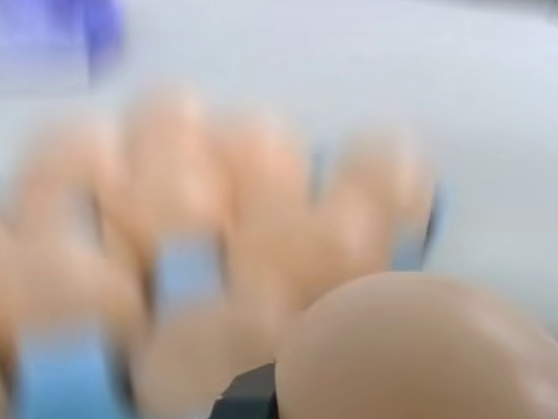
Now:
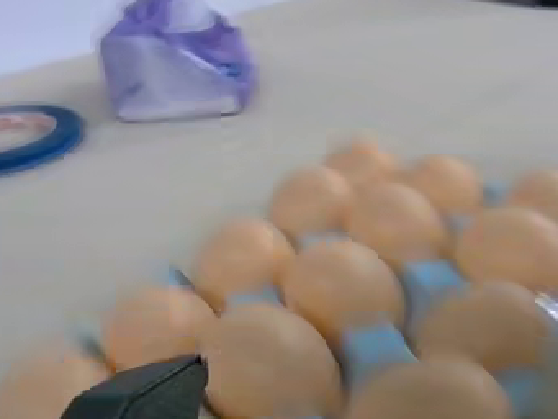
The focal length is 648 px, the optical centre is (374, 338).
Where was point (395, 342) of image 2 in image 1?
[97, 348]
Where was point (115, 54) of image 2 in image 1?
out of view
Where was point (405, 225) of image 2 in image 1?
[175, 195]
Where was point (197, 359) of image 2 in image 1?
on the gripper
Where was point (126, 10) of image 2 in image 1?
out of view
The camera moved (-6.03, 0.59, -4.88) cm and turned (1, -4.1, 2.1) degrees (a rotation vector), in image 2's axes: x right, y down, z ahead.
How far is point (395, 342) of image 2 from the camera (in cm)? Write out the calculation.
In image 1: (97, 348)
Lens distortion: small
Without the rotation = (97, 348) rotated by (-1, 4.1, -2.1) degrees = (151, 368)
Disparity in x = 151 - 395 = -244 px
Pixels from centre = 151 - 374 = -223 px
Depth = (focal length * move right - pixels from centre * move ahead) / disparity = (648 * (-6.03) - (-223) * (-4.88)) / (-244) = (-3907.44 - 1088.24) / (-244) = -4995.68 / (-244) = 20.5 cm
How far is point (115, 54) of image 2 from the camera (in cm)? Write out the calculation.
In image 1: out of view, so can't triangulate
Estimated depth: about 43.6 cm
